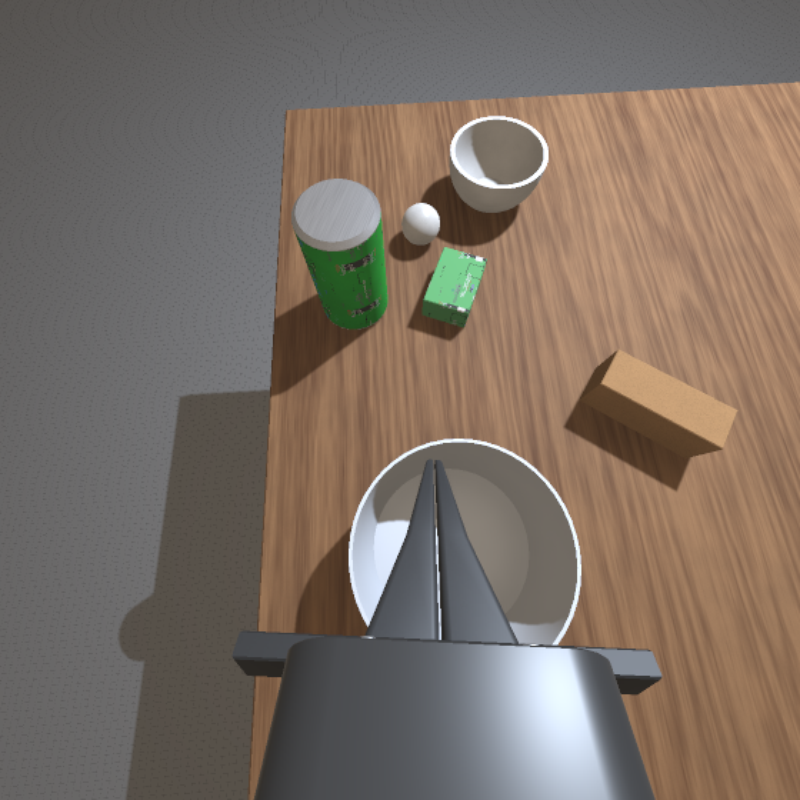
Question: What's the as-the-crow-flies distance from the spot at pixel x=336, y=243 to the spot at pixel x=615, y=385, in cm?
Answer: 24.7cm

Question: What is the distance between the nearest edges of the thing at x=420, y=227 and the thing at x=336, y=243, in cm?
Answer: 5.2cm

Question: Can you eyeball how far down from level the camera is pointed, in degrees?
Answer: 72 degrees

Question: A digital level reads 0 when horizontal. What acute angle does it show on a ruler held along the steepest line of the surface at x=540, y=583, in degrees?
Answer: 80 degrees

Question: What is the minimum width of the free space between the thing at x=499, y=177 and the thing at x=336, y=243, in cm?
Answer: 12.0cm

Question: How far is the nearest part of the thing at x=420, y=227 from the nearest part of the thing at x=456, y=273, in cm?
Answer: 2.1cm

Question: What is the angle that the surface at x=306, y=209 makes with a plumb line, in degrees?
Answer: 90 degrees

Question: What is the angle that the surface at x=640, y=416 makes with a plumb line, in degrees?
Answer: 0 degrees

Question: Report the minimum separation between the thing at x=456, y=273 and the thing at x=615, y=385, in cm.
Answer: 12.7cm

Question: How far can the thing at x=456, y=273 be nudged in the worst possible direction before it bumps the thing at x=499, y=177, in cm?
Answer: 6.0cm

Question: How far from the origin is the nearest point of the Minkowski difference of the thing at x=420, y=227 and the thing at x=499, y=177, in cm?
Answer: 3.3cm

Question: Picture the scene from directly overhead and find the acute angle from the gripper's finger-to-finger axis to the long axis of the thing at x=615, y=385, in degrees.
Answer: 31 degrees

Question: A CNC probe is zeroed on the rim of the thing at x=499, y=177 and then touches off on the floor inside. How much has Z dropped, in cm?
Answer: 5.1cm

